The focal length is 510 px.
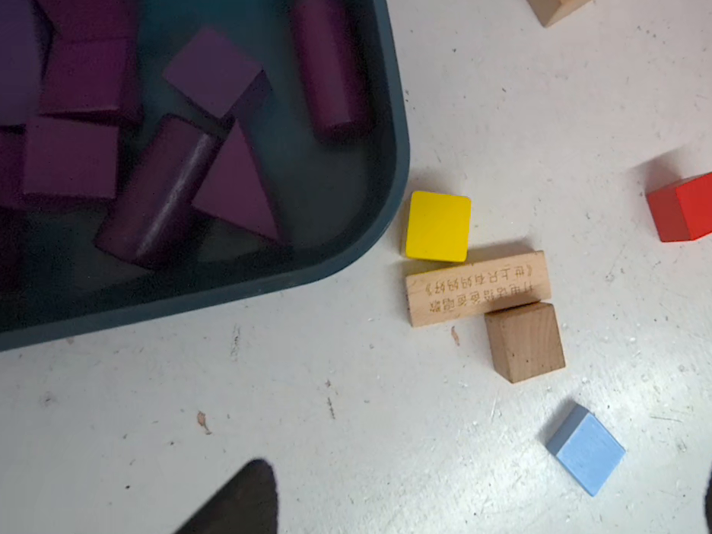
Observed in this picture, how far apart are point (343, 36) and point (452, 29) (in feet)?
0.225

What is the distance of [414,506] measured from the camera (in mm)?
269

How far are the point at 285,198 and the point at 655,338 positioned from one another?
0.215 metres

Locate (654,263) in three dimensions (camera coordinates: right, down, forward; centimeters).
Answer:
(17.3, 0.0, 26.8)

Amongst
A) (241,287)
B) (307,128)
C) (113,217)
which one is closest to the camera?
(241,287)

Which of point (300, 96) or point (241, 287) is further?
point (300, 96)

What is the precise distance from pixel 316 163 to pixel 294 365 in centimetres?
9.2

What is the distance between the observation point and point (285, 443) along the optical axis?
270 millimetres

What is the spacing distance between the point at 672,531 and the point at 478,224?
0.195m

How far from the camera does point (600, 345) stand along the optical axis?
268mm

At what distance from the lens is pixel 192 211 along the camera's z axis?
0.806 feet

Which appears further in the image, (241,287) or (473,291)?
(473,291)

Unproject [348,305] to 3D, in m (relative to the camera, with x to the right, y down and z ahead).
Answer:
(-0.001, 0.017, 0.269)

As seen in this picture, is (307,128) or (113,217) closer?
(113,217)

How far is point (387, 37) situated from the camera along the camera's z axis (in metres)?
0.205

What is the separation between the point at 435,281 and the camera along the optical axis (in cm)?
25.5

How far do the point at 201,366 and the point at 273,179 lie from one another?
8.7 centimetres

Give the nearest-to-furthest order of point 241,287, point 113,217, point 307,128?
point 241,287 < point 113,217 < point 307,128

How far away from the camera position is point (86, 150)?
0.778 ft

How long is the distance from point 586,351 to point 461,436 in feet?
0.262

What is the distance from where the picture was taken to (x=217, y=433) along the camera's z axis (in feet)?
0.885

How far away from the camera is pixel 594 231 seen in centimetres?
26.9

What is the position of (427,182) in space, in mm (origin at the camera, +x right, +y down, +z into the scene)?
(39, -42, 269)
